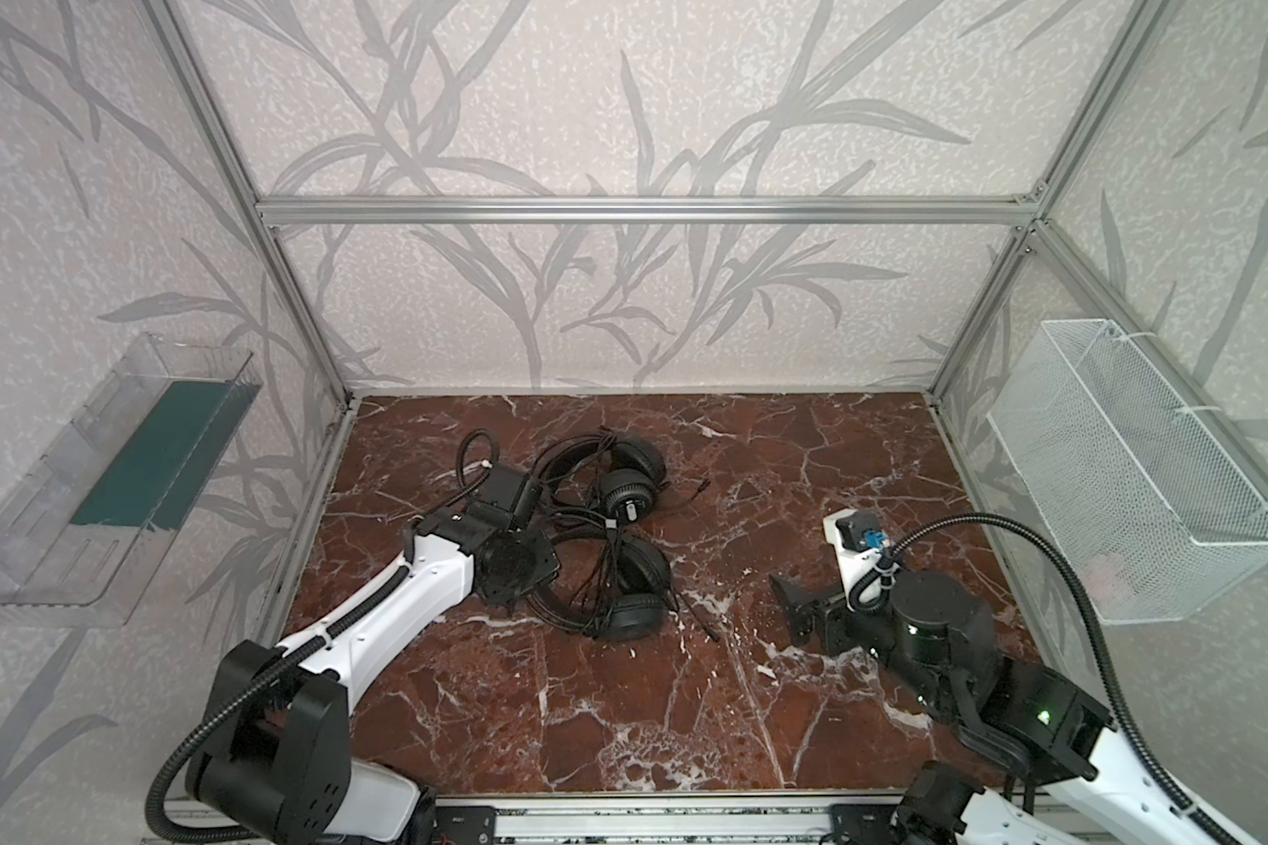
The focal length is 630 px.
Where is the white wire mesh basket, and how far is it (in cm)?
(1156, 512), 64.1 cm
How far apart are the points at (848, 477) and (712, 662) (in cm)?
42.8
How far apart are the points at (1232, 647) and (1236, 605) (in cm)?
4.8
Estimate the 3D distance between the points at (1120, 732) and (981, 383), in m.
0.82
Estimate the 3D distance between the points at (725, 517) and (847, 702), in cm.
33.1
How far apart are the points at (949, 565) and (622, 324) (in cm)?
68.5
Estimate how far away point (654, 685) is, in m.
0.88
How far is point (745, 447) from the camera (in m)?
1.16
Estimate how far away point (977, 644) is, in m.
0.49
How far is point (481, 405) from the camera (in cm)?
122.0
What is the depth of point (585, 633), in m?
0.86
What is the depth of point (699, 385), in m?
1.28
